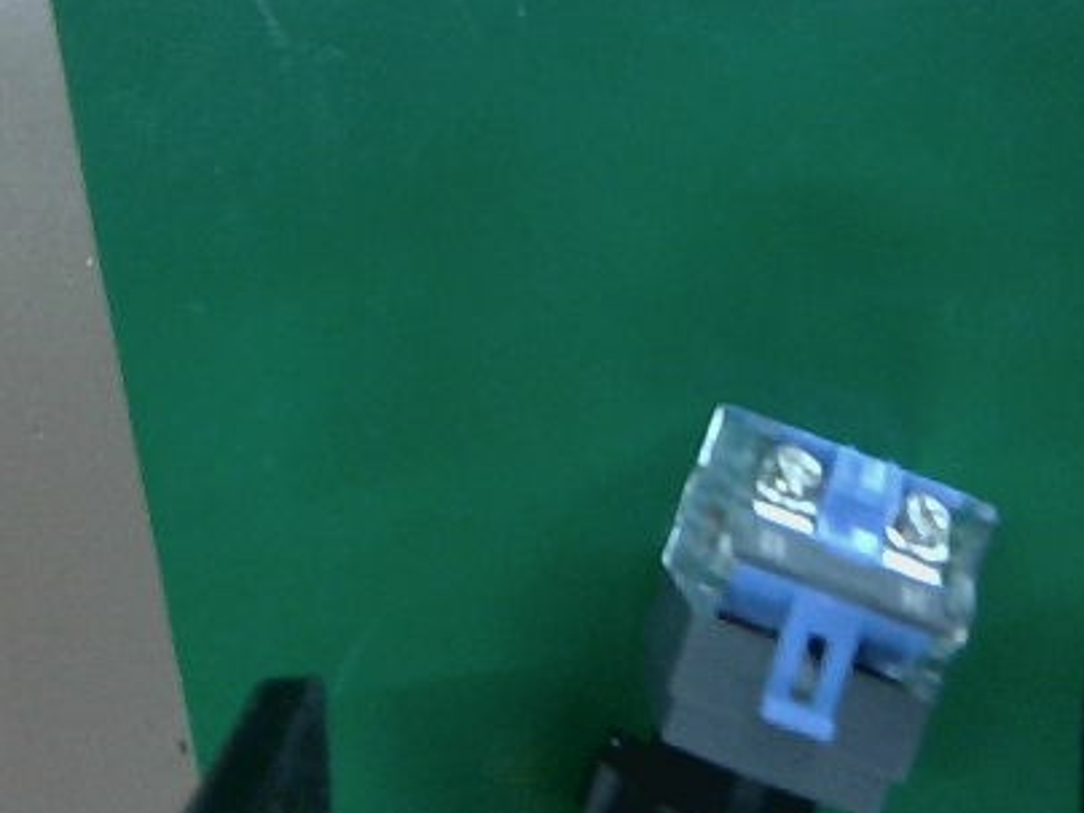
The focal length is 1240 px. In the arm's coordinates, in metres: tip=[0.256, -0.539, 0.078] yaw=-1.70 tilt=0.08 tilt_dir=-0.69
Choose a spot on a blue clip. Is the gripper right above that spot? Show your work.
Blue clip: at (822, 618)
Going straight down, the gripper lands at: (700, 710)
Error right in the picture ≈ 0.012 m
Error up in the picture ≈ 0.017 m
Picture right, in the arm's axes = (cos(yaw), sin(yaw)) = (cos(-1.70), sin(-1.70)) = (-0.129, -0.992)
Picture up, in the arm's axes = (-sin(yaw), cos(yaw)) = (0.992, -0.129)
Move = error right * picture right + error up * picture up = 0.012 * (-0.129, -0.992) + 0.017 * (0.992, -0.129) = (0.015, -0.014) m
Target = tip + move = (0.256, -0.539) + (0.015, -0.014) = (0.271, -0.553) m
Length of the move = sqrt(0.015^2 + (-0.014)^2) = 0.021 m
Lined up (within 0.02 m)? 0.021 >= 0.02, so no
